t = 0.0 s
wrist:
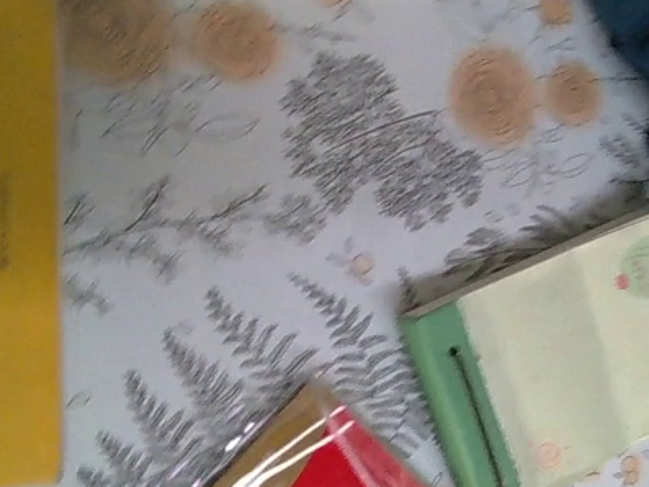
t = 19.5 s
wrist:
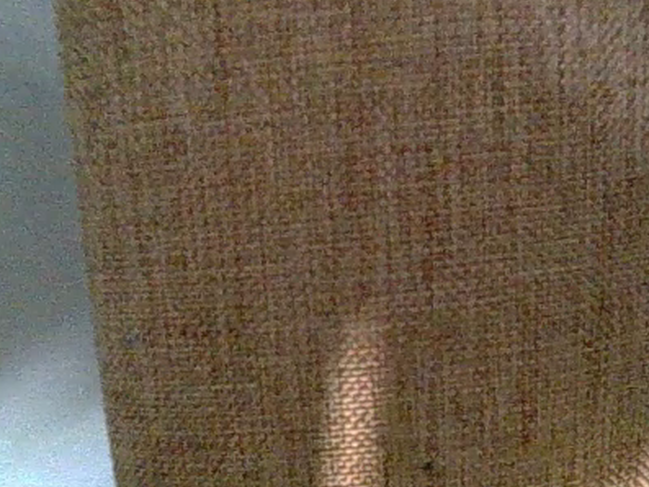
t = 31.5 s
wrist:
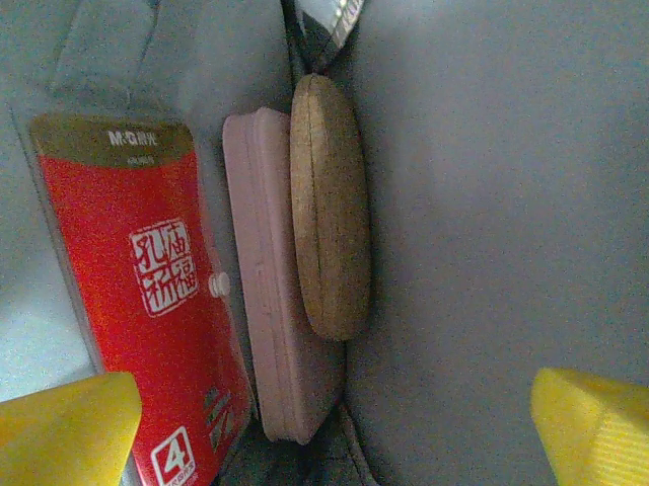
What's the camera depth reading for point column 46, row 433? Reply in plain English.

2.6 inches.

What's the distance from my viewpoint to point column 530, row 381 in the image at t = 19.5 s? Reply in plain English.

2.7 inches.

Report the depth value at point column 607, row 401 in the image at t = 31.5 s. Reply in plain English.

Close to 2.8 inches.

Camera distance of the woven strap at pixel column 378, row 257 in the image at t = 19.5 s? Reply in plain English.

Roughly 2.7 inches from the viewpoint.

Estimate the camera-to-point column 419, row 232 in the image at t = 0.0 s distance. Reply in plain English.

That's 9.8 inches.

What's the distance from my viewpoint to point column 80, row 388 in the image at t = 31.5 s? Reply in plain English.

About 3.2 inches.

